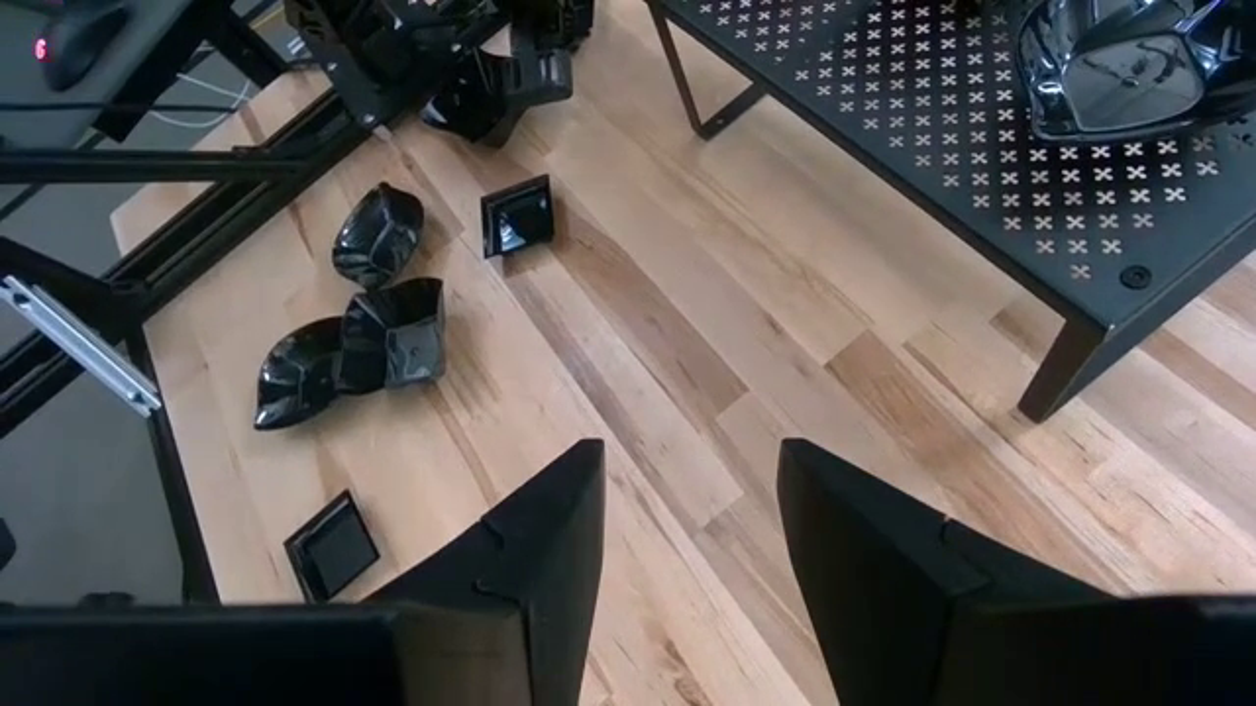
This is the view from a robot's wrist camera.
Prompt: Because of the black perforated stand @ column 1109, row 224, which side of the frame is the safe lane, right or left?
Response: left

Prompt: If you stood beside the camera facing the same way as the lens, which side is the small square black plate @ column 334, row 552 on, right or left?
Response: left

